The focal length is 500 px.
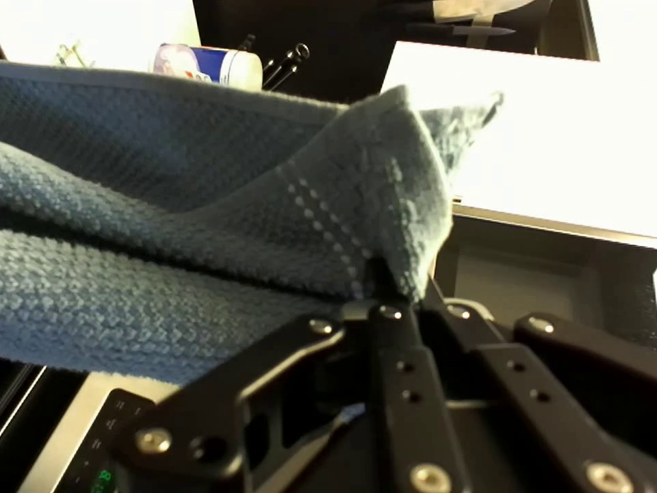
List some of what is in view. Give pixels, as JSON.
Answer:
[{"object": "light grey-blue towel", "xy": [108, 192]}]

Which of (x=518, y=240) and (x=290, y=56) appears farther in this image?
(x=290, y=56)

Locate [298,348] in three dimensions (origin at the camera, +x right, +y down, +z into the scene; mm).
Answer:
(-7, 23, 113)

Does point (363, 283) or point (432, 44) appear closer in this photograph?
point (363, 283)

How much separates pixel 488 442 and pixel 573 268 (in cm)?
60.7

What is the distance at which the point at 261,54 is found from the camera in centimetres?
125.6

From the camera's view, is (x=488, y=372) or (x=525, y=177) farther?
(x=525, y=177)

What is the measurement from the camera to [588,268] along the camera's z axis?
2.059ft

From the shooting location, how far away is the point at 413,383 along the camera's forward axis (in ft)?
0.308

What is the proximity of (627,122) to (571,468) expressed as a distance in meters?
0.930

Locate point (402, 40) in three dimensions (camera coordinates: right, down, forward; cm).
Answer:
(17.1, -48.4, 118.6)

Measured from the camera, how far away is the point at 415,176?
133 mm

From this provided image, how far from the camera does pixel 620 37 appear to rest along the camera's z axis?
107.2 centimetres

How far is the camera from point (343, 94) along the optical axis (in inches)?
51.16

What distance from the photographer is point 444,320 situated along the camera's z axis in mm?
130

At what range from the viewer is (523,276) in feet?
2.041

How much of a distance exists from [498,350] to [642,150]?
0.842m
